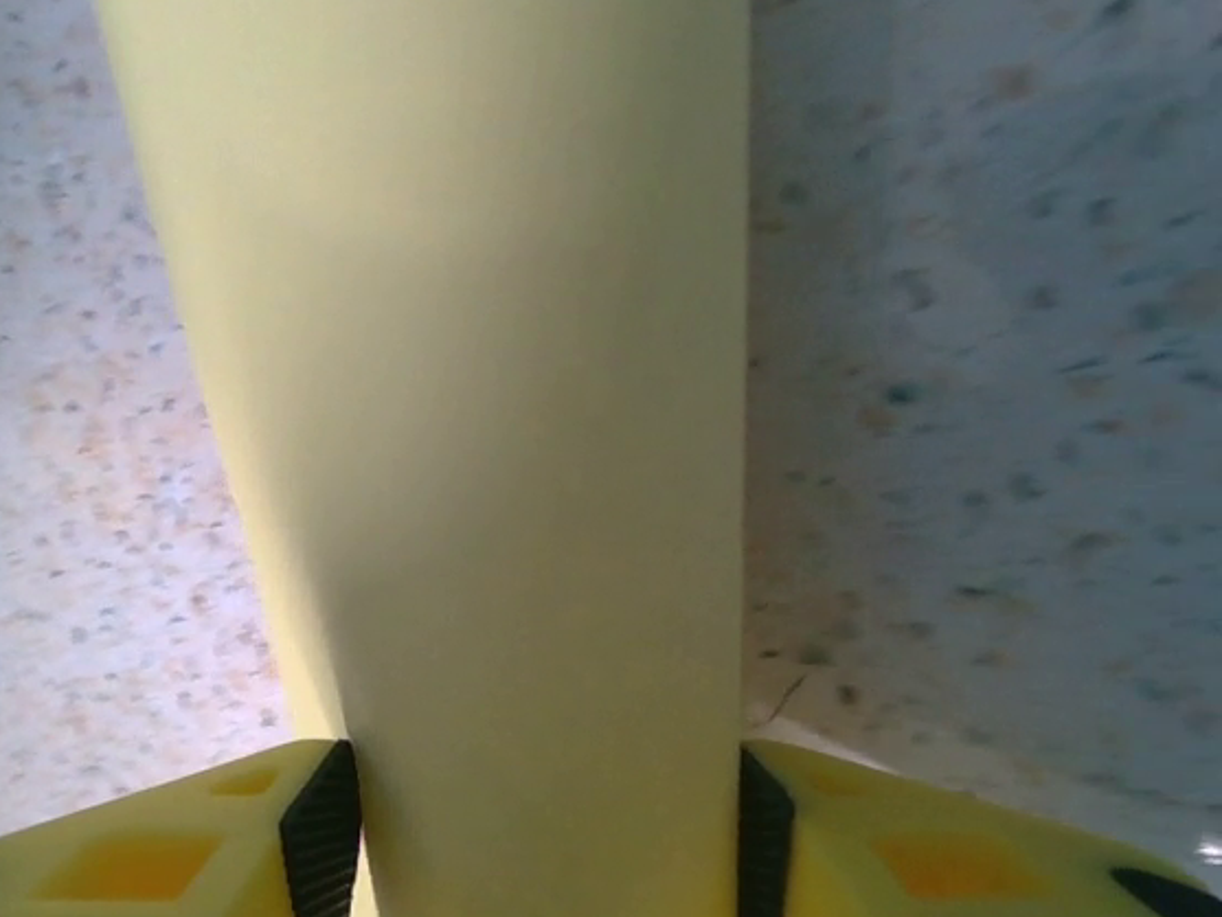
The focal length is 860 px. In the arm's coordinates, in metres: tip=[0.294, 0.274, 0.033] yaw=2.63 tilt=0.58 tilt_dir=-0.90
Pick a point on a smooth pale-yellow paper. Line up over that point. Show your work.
Smooth pale-yellow paper: at (444, 163)
Where the gripper would land: (535, 781)
Error right in the picture: about -0.006 m
Error up in the picture: about 0.063 m
Picture right, in the arm's axes = (cos(yaw), sin(yaw)) = (cos(2.63), sin(2.63)) = (-0.872, 0.490)
Picture up, in the arm's axes = (-sin(yaw), cos(yaw)) = (-0.490, -0.872)
Move = error right * picture right + error up * picture up = -0.006 * (-0.872, 0.490) + 0.063 * (-0.490, -0.872) = (-0.026, -0.058) m
New position = tip + move = (0.294, 0.274) + (-0.026, -0.058) = (0.268, 0.216) m
Distance to move = sqrt((-0.026)^2 + (-0.058)^2) = 0.064 m
Lined up already (within 0.02 m)? 0.064 >= 0.02, so no
